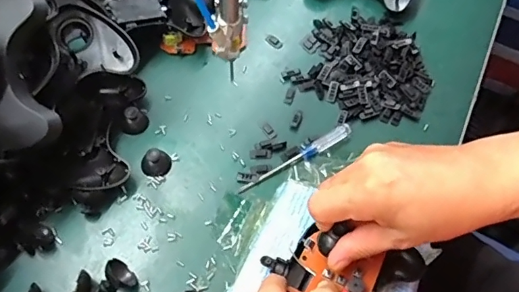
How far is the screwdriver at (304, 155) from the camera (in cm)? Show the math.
Opposite edges: (238, 194), (350, 127)
Physical size across the line of sight ≈ 11.7 cm
Size in pixels = sqrt((350 - 238)^2 + (194 - 127)^2) = 131 px
Focal length ≈ 450 px
Depth = focal length * physical size / size in pixels = 450 * 11.7 / 131 = 40.2 cm
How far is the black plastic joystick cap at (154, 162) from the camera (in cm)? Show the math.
Opposite edges: (140, 162), (172, 162)
Physical size across the line of sight ≈ 2.8 cm
Size in pixels = 172 - 140 = 32 px
Depth = focal length * physical size / size in pixels = 450 * 2.8 / 32 = 39.4 cm
